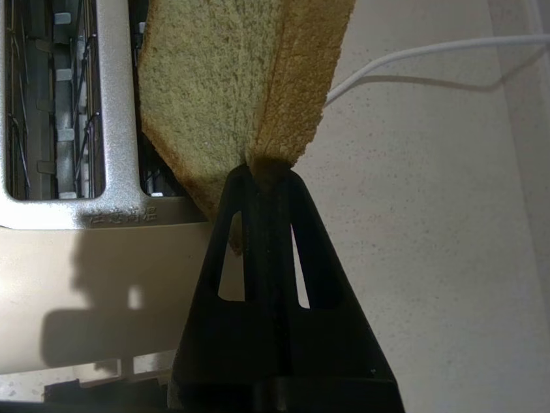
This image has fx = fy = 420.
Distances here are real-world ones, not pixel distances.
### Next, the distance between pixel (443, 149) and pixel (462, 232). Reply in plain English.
92mm or so.

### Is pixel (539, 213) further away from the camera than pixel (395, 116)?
yes

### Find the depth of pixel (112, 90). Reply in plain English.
The depth is 147mm.

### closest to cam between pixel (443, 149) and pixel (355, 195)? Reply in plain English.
Pixel (355, 195) sits closer.

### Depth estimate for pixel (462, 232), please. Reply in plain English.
I'd estimate 477mm.

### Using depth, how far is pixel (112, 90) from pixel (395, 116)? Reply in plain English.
367mm or so.

